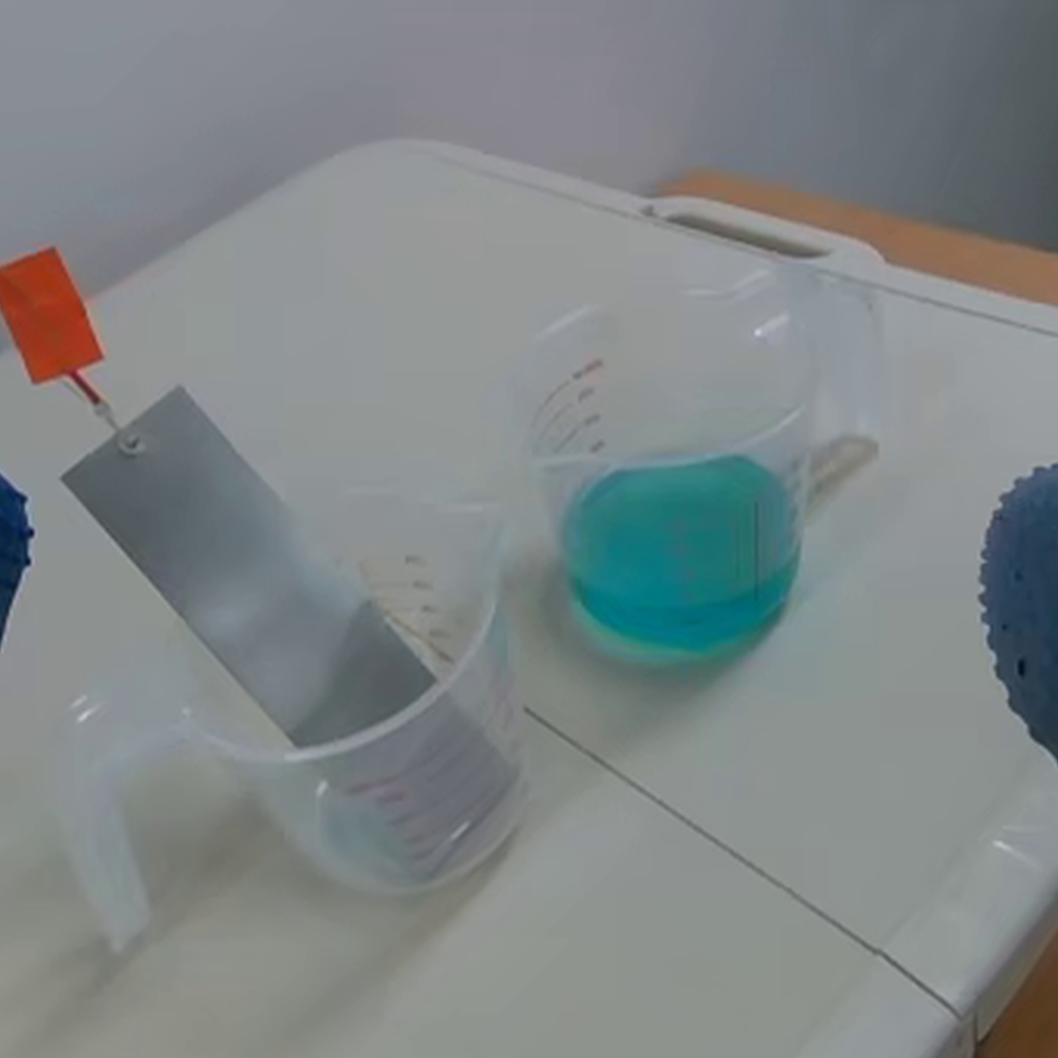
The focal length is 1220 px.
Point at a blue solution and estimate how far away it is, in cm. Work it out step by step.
Location: (682, 552)
Edge pixels: (570, 572), (800, 546)
Apparent size = √((800 − 570)² + (572 − 546)²) = 231 px
Actual size ≈ 7.3 cm
Distance from the camera = focal length × actual size / apparent size = 1220 × 7.3 / 231 = 38.6 cm
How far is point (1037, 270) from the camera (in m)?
0.86
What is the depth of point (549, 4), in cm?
92.5
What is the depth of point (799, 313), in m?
0.41
